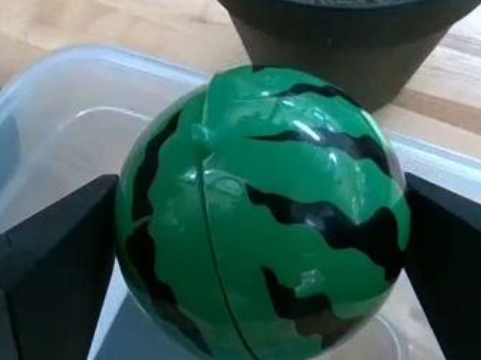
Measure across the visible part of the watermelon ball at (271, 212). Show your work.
Real size ≈ 5.5 cm
Opposite edges: (138, 302), (385, 137)
Apparent size = sqrt((385 - 138)^2 + (302 - 137)^2) = 297 px
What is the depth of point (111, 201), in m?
0.096
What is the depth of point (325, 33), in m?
0.149
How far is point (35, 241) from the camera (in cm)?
7.2
